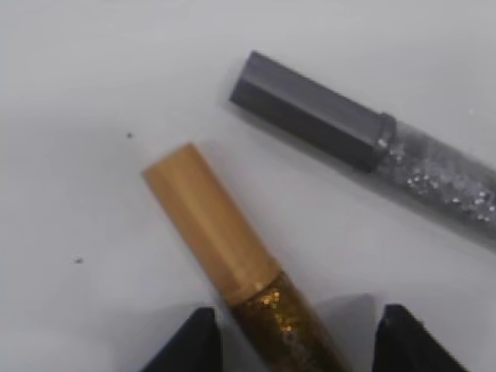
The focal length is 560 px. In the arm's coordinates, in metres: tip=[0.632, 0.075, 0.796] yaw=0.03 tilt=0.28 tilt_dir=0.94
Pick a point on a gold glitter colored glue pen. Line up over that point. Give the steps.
Gold glitter colored glue pen: pixel (263, 307)
Going straight down, the gripper lands at: (295, 323)
Offset right in the picture ≈ -0.008 m
Offset up in the picture ≈ 0.007 m
Picture right, in the arm's axes = (cos(yaw), sin(yaw)) = (cos(0.03), sin(0.03)) = (1.000, 0.030)
Picture up, in the arm's axes = (-sin(yaw), cos(yaw)) = (-0.030, 1.000)
Move = offset right · picture right + offset up · picture up = -0.008 · (1.000, 0.030) + 0.007 · (-0.030, 1.000) = (-0.008, 0.007) m
Goal = tip + move = (0.632, 0.075) + (-0.008, 0.007) = (0.624, 0.082) m
Length of the move = √((-0.008)² + 0.007²) = 0.011 m
Lined up before the move (within 0.02 m)? 0.011 < 0.02, so yes
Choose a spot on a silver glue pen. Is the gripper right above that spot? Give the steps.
Silver glue pen: pixel (469, 199)
Going straight down, the gripper lands at: (295, 323)
Offset right in the picture ≈ 0.037 m
Offset up in the picture ≈ 0.027 m
Picture right, in the arm's axes = (cos(yaw), sin(yaw)) = (cos(0.03), sin(0.03)) = (1.000, 0.030)
Picture up, in the arm's axes = (-sin(yaw), cos(yaw)) = (-0.030, 1.000)
Move = offset right · picture right + offset up · picture up = 0.037 · (1.000, 0.030) + 0.027 · (-0.030, 1.000) = (0.036, 0.028) m
Goal = tip + move = (0.632, 0.075) + (0.036, 0.028) = (0.668, 0.103) m
Length of the move = √(0.036² + 0.028²) = 0.046 m
Lined up (within 0.02 m)? 0.046 ≥ 0.02, so no
